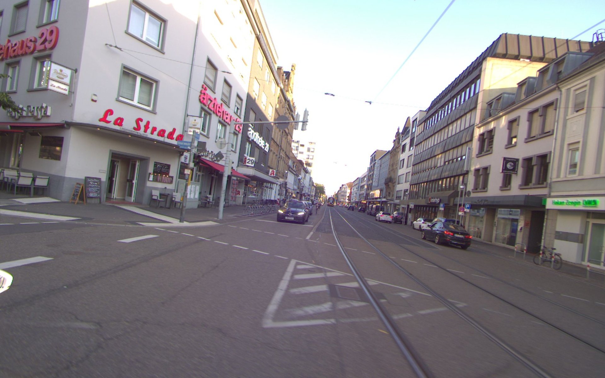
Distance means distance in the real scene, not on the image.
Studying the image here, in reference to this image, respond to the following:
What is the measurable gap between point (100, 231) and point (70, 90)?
869 cm

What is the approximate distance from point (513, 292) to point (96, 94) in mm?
16672

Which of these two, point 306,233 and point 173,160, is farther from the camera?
point 173,160

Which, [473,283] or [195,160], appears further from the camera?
[195,160]

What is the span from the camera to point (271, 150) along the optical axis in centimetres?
4449

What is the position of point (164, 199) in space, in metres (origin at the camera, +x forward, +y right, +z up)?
(16.96, -7.62, -0.11)

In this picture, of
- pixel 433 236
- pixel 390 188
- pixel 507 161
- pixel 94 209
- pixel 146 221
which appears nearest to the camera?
pixel 146 221

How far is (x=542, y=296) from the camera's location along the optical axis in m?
7.44

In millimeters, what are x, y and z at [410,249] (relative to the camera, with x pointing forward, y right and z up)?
(13258, 4558, -2125)

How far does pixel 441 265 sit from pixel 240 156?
2295 cm

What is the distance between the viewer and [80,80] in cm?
1312

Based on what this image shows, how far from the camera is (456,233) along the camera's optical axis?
17759 millimetres

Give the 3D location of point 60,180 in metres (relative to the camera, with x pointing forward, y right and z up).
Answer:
(13.21, -10.37, 0.68)

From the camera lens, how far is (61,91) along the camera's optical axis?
44.7ft

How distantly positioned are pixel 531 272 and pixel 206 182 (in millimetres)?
19383

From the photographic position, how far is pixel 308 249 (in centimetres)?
926

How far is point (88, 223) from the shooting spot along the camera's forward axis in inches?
361

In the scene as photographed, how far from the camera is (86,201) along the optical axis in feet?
43.3

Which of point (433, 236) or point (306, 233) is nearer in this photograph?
point (306, 233)

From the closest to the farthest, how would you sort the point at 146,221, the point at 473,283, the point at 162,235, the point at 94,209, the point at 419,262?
the point at 473,283 → the point at 162,235 → the point at 419,262 → the point at 146,221 → the point at 94,209

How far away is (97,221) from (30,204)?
10.4 feet

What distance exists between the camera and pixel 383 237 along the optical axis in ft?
55.9

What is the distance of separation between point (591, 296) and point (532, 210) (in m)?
16.2
